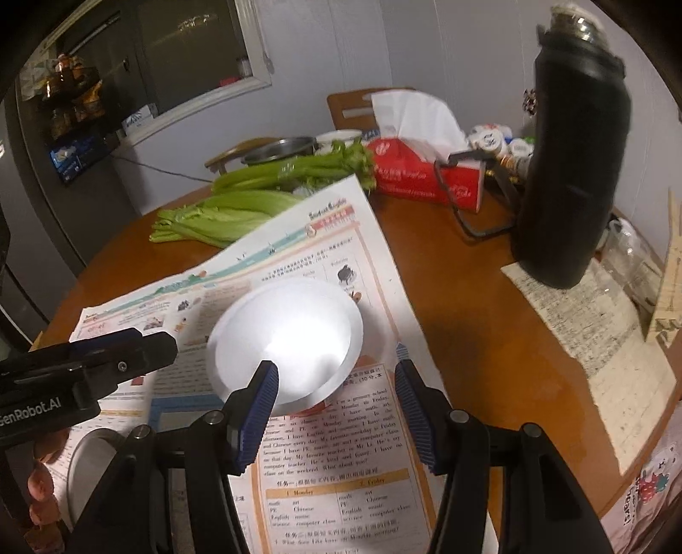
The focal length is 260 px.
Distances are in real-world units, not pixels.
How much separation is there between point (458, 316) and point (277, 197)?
22.7cm

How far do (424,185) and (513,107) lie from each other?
0.58 meters

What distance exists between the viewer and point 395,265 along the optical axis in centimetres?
27.1

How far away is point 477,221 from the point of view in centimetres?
30.4

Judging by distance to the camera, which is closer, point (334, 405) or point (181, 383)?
point (334, 405)

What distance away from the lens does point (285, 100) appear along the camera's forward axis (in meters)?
1.00

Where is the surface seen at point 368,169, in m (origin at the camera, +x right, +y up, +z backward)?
(0.034, 0.143, -0.265)

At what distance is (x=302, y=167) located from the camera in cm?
32.2

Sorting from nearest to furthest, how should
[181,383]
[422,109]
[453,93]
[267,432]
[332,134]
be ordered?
[267,432] < [181,383] < [422,109] < [332,134] < [453,93]

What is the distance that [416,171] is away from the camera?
1.030ft

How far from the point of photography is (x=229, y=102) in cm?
92.9

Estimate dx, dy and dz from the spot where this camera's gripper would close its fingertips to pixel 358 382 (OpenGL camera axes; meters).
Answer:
(0.014, -0.027, -0.060)

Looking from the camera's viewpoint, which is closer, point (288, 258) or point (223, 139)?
point (288, 258)

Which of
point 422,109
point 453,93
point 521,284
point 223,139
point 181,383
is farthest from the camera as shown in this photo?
point 223,139

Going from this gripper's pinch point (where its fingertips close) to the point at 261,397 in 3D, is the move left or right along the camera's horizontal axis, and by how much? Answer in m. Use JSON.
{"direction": "left", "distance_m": 0.031}

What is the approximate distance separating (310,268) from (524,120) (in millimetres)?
754

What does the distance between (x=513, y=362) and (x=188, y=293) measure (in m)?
0.36

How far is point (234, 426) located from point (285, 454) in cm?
10.6

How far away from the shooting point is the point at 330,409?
176mm

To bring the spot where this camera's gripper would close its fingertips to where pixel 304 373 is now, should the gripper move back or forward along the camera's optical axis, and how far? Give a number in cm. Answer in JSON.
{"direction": "forward", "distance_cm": 5.6}

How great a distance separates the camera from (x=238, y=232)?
0.30m

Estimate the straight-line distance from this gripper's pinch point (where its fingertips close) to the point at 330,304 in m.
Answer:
0.06

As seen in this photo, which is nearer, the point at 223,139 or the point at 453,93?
the point at 453,93

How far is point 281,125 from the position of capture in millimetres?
1088

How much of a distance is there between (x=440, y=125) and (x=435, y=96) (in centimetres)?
80.5

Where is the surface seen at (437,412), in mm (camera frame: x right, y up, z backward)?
(34, -39, -79)

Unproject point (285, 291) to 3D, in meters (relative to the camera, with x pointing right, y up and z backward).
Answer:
(-0.040, 0.005, -0.198)
